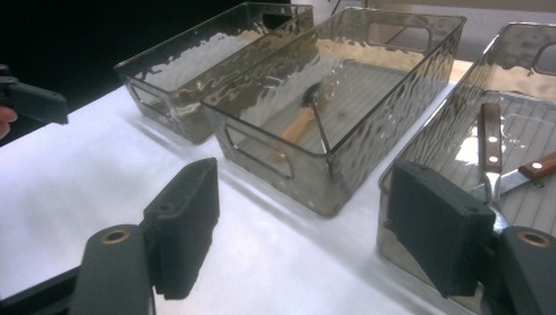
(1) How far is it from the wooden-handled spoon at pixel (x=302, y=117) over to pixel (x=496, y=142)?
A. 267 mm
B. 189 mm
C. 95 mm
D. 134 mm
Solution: B
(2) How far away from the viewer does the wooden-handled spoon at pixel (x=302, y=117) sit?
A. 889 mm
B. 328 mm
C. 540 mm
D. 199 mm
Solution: B
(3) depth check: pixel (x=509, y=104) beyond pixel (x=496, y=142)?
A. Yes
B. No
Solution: A
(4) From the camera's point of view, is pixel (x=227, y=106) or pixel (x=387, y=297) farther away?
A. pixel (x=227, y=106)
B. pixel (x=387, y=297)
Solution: A
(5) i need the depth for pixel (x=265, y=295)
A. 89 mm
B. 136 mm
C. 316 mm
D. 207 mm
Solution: D
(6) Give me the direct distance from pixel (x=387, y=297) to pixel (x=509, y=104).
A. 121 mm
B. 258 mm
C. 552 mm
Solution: B
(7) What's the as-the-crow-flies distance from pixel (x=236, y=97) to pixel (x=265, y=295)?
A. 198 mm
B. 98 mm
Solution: A
